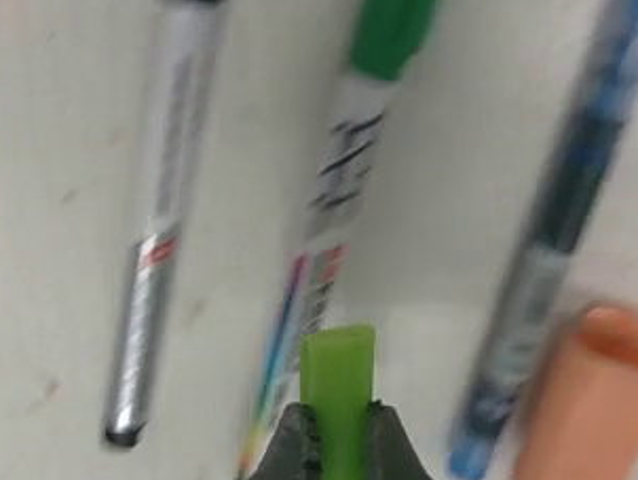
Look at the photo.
Looking at point <601, 17> and point <309, 476>, the camera sits closer to point <309, 476>.
In this image, the depth of point <326, 214> is roughly 16 centimetres.
As the crow flies, point <601, 17> to point <353, 379> is 8 centimetres.
